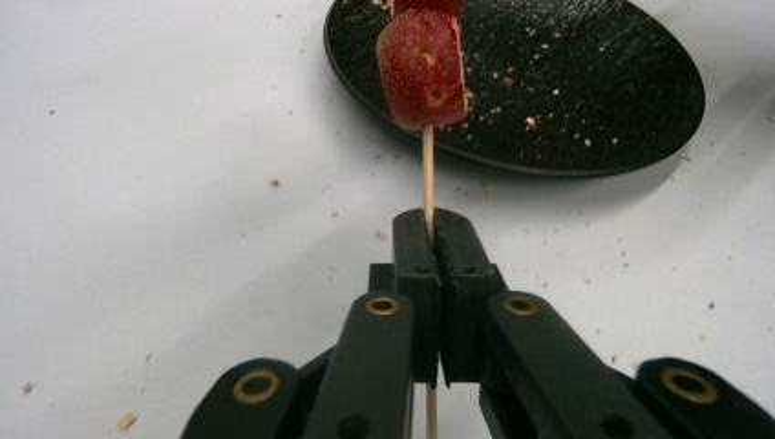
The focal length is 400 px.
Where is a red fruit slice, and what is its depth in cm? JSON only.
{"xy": [417, 41], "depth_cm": 8.2}
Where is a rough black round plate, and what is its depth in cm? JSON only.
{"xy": [585, 83], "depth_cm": 22.6}
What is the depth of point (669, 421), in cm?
5.0
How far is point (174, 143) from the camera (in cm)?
18.9
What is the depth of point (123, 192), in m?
0.17
